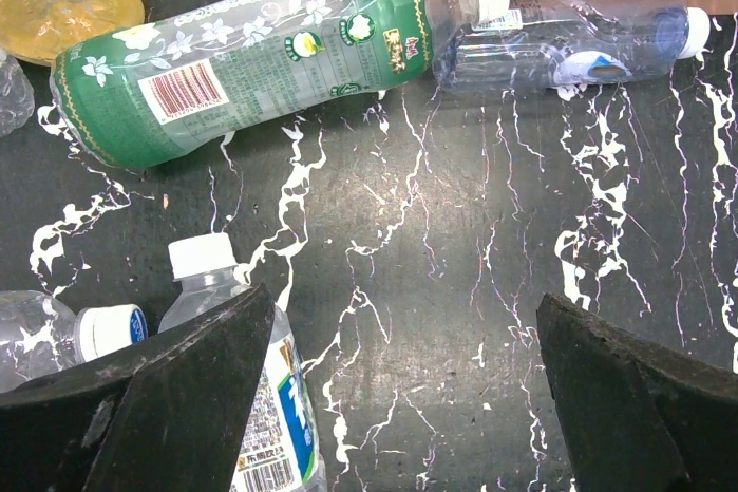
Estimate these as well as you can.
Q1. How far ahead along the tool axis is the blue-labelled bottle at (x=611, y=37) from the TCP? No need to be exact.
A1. about 19 cm

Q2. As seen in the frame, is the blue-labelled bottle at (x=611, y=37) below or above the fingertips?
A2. above

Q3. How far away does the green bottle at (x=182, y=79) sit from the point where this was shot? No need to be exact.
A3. about 21 cm

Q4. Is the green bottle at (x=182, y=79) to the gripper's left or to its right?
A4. left

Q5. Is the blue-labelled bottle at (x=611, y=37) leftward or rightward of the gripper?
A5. right

